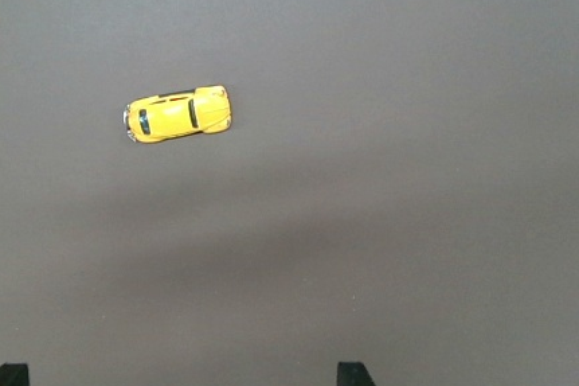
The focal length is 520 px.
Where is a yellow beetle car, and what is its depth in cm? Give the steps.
Location: (173, 114)
Opposite edges: (125, 123), (230, 106)
Size in pixels = √((230 − 125)² + (123 − 106)²) = 106 px
Actual size ≈ 10.8 cm
Depth = focal length × actual size / size in pixels = 520 × 10.8 / 106 = 53.0 cm
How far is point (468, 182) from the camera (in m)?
0.570
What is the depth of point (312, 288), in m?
0.595
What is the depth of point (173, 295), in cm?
59.5
